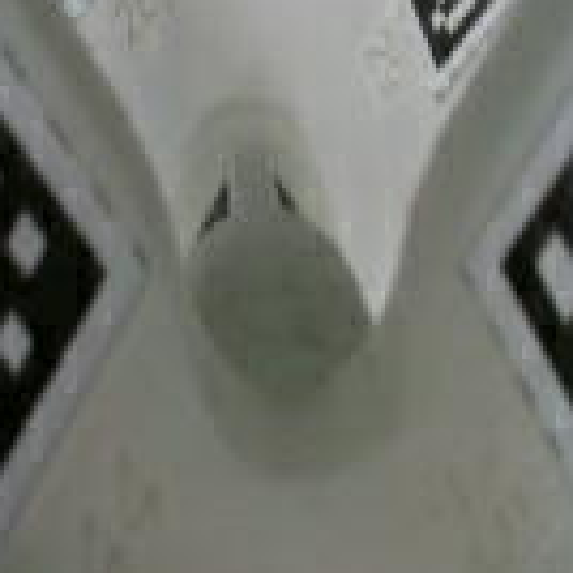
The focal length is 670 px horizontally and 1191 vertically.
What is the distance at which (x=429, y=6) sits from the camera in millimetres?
165

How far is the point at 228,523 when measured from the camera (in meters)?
0.07

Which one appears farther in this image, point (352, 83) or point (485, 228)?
point (352, 83)

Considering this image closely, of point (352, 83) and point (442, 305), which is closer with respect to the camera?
point (442, 305)

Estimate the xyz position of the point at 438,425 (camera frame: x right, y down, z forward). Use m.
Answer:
(0.014, 0.007, 0.063)

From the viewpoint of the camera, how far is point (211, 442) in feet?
0.21

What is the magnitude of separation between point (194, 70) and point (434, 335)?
113mm

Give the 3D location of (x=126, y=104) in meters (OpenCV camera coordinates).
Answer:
(-0.039, -0.025, 0.164)

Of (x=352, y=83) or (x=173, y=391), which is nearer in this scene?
(x=173, y=391)

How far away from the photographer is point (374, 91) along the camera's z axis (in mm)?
168

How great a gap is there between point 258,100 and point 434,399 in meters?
0.11

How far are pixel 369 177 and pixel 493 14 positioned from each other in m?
0.04

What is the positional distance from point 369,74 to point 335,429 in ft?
0.35

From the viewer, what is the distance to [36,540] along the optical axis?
63 mm

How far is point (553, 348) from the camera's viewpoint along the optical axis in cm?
6.2

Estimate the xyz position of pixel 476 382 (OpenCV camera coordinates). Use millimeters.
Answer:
(17, 5, 62)

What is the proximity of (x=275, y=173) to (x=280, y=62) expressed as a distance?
0.04m

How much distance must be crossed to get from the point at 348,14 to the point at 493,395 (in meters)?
0.11

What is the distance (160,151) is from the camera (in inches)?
6.56

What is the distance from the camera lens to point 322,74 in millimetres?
166

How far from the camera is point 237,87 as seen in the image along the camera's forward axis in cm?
16.5
